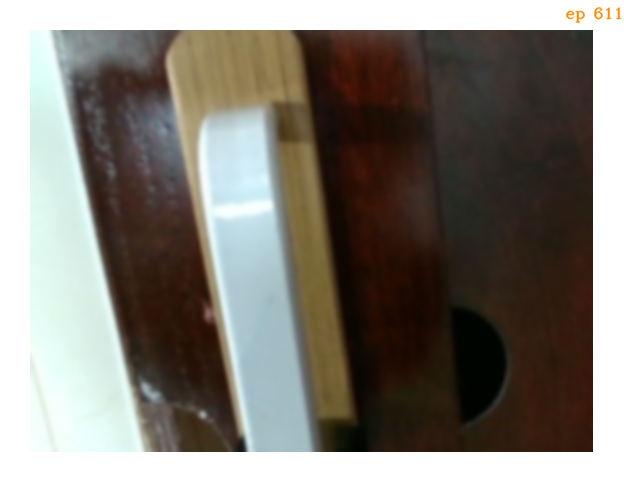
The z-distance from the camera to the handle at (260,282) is 12 cm.
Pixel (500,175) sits 18 cm from the camera.
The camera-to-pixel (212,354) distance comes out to 16 cm.
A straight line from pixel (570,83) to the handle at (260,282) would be 11 cm long.
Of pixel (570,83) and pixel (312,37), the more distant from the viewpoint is pixel (570,83).
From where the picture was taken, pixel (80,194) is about 19 cm away.
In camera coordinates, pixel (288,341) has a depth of 12 cm.
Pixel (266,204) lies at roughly 11 cm from the camera.
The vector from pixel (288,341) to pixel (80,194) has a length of 10 cm.
